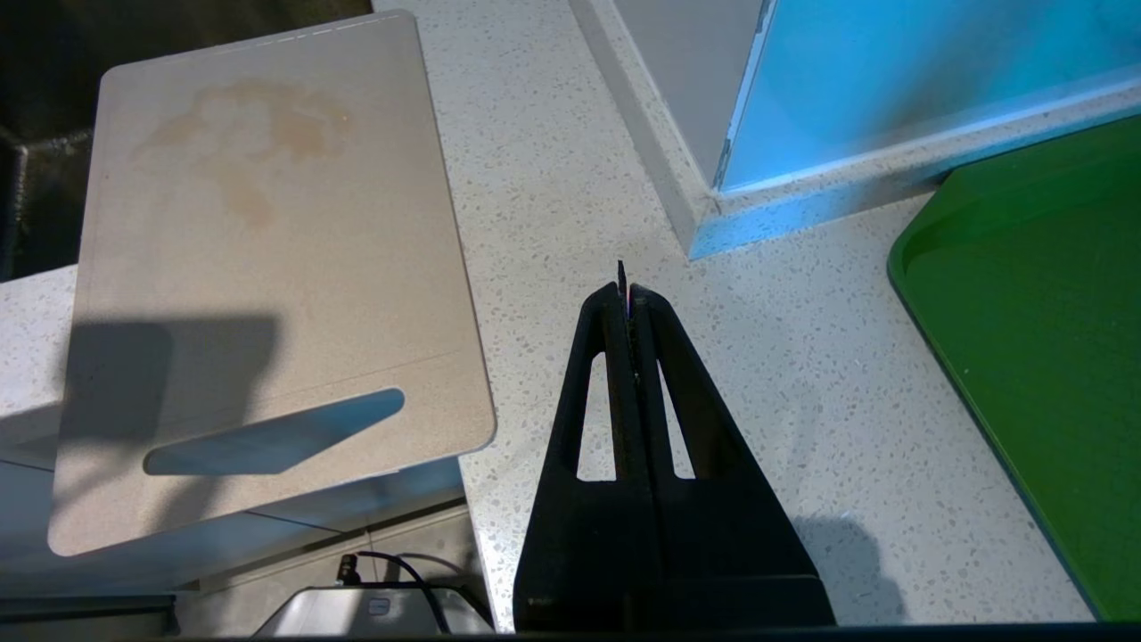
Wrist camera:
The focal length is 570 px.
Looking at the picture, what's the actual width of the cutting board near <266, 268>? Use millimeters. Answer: 258 mm or so.
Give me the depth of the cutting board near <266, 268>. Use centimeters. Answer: The camera is 38.2 cm from the cutting board near <266, 268>.
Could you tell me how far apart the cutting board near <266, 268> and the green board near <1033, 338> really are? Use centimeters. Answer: roughly 49.0 cm
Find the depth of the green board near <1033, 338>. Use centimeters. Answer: Its depth is about 34.4 cm.
